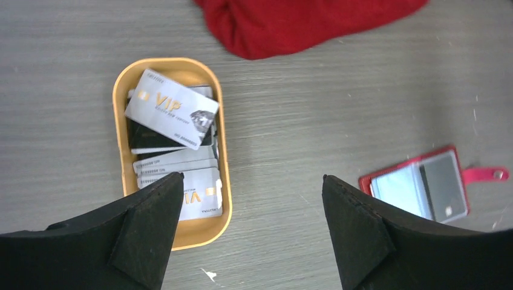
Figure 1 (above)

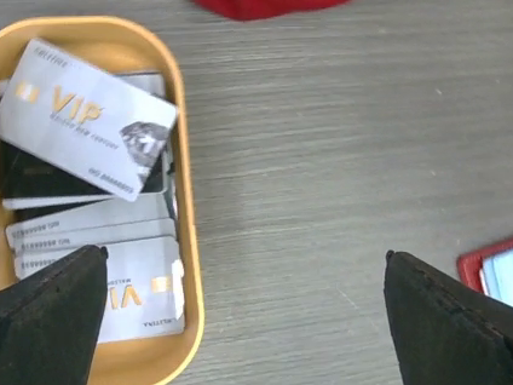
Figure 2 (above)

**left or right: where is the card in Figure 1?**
left

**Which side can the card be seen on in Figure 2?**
left

